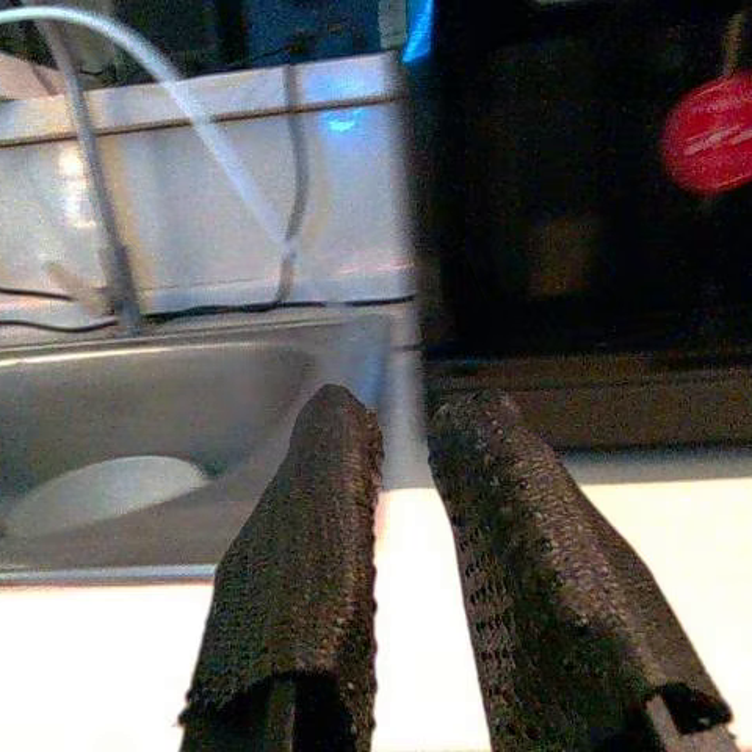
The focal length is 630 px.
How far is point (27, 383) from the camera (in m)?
0.610
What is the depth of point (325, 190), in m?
0.620
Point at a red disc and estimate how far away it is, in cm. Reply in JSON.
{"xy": [727, 135], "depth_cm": 29.8}
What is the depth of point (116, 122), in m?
0.595
